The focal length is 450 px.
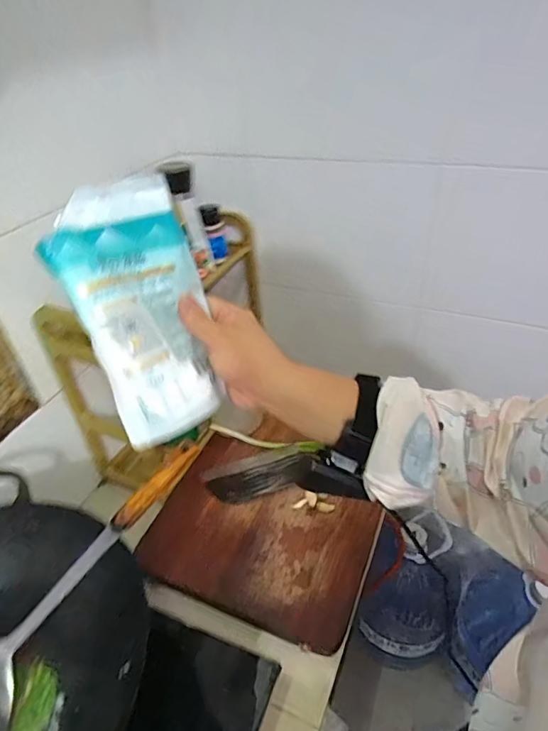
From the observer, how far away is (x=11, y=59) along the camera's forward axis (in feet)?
2.543

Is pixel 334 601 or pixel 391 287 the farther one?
pixel 391 287

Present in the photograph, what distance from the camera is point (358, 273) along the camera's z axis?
2.755 feet

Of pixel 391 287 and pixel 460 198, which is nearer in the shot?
pixel 460 198

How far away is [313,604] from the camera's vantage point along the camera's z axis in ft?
2.083

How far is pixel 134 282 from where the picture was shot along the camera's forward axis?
1.176 feet

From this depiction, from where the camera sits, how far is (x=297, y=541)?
28.00 inches

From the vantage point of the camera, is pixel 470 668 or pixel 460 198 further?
pixel 470 668

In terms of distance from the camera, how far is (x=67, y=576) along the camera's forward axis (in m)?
0.470

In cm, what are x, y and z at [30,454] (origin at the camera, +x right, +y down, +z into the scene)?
(-39.8, 14.6, 73.6)

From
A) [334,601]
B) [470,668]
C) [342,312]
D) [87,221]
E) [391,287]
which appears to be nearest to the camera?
[87,221]

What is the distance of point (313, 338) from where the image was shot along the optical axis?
3.217ft

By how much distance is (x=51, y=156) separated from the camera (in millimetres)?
902

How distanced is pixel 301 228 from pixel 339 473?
525 millimetres

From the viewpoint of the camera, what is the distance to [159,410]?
34.9 centimetres

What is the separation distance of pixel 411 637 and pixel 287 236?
3.350 feet

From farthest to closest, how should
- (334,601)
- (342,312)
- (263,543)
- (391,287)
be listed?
(342,312), (391,287), (263,543), (334,601)

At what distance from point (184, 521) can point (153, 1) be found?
83.9 centimetres

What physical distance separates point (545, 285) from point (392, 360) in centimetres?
31.4

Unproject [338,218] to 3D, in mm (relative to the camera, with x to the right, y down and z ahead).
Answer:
(109, -245, 752)

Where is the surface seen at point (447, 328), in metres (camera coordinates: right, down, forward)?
(0.332, -0.070, 0.861)

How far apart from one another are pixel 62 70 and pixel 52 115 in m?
0.088

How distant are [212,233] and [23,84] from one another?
42.5 centimetres
